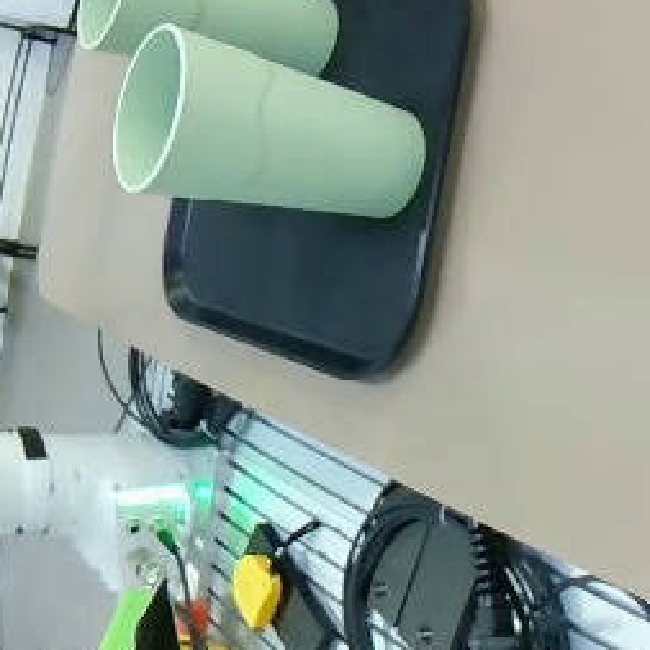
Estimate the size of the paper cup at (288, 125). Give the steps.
True span ≈ 17.1 cm
Opposite edges: (119, 105), (422, 141)
Span in pixels = √((422 - 119)² + (141 - 105)²) = 305 px
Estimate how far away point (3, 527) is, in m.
0.909
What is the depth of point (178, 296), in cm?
74.4
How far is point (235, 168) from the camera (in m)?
0.453
